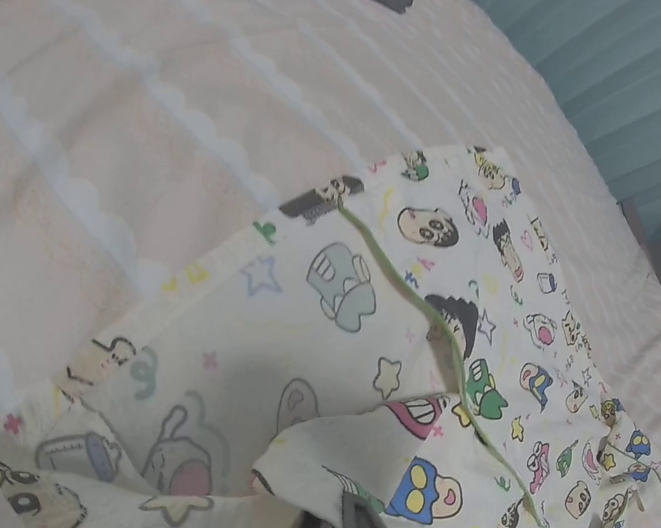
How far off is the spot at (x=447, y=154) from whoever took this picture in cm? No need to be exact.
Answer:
28 cm
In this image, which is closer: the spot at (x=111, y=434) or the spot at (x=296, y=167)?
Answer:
the spot at (x=111, y=434)
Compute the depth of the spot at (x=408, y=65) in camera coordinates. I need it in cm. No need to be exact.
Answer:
32 cm
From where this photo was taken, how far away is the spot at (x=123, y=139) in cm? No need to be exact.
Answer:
14 cm
